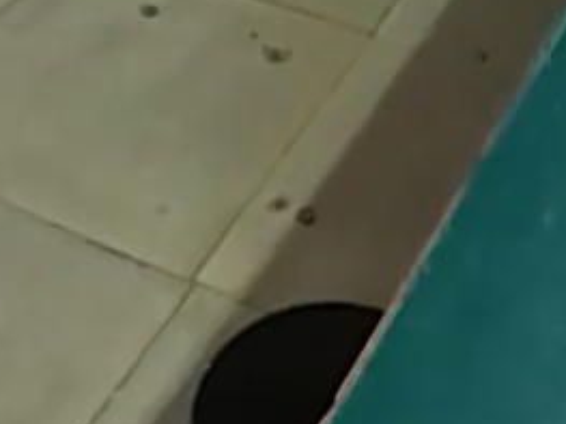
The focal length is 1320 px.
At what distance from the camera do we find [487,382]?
0.987ft

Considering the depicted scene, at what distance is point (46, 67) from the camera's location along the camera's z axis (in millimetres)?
1378

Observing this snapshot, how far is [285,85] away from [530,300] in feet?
3.314

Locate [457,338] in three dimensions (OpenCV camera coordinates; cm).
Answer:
(4.0, 2.9, 30.9)

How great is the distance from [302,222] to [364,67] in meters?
0.182

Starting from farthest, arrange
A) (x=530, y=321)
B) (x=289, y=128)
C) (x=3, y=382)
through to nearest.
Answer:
(x=289, y=128), (x=3, y=382), (x=530, y=321)

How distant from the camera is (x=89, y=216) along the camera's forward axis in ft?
3.923

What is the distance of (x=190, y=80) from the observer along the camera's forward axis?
1333 millimetres

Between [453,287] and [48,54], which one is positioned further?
[48,54]

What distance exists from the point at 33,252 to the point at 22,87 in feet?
0.722

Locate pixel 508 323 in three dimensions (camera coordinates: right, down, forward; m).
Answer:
(0.052, 0.026, 0.308)

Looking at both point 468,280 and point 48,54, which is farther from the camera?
point 48,54

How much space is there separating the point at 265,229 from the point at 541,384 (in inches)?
35.97

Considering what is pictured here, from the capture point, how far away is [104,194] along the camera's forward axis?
46.97 inches

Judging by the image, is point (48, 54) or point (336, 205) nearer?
point (336, 205)

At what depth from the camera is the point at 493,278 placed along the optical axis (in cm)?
32.0

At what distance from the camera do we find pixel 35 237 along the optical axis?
1206mm

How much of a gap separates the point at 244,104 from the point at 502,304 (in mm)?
1003

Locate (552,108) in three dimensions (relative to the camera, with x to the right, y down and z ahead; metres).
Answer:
(0.074, -0.029, 0.365)

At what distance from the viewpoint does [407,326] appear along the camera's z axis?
0.314 metres

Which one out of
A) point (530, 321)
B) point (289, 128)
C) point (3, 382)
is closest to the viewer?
point (530, 321)

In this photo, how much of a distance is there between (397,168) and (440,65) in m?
0.144

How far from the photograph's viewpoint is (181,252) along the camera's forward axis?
1194mm
